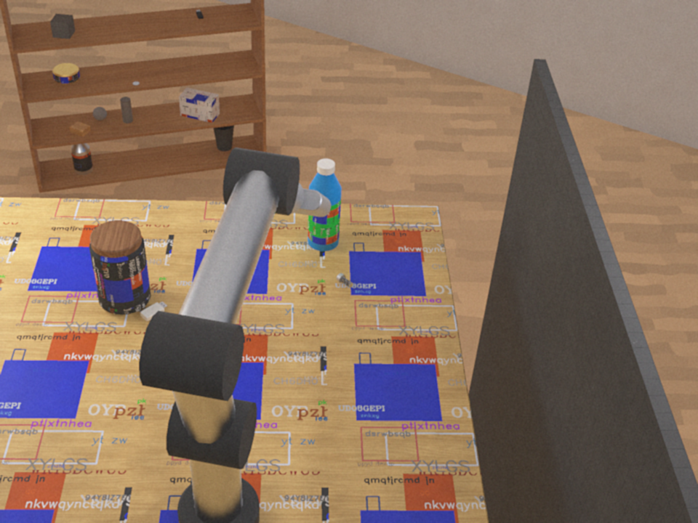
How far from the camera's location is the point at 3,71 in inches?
154.23

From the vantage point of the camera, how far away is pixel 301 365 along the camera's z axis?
151.9 centimetres

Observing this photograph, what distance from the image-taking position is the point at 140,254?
5.002 feet

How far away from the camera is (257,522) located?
1.28m

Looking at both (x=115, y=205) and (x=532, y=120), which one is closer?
(x=532, y=120)

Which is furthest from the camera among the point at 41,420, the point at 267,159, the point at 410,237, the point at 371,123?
the point at 371,123

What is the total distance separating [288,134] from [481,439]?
1.90m

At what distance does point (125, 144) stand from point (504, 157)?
1.42 m

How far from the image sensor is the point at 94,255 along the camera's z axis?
4.950 feet

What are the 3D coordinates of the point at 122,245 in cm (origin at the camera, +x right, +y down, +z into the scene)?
(-35.3, -2.4, 150.0)

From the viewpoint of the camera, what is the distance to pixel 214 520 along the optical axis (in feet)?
4.09

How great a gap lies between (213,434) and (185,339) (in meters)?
0.17

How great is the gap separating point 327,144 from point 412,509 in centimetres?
244.0

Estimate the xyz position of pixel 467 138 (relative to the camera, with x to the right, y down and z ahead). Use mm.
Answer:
(458, -475, 3709)

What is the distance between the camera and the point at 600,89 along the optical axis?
3.78 meters

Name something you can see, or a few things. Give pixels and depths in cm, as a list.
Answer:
- plug (152, 310): 158.1 cm

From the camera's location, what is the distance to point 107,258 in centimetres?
150.1

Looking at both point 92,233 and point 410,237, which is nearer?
point 92,233
